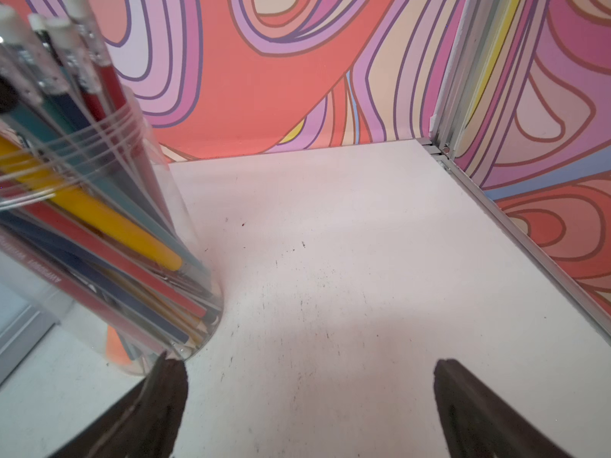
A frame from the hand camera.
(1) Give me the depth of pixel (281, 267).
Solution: 23.8 centimetres
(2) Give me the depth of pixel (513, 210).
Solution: 30.5 centimetres
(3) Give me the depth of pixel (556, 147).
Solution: 25.1 centimetres
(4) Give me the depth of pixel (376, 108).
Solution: 40.2 centimetres
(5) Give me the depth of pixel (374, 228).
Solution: 27.0 centimetres
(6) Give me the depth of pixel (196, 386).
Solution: 17.3 centimetres
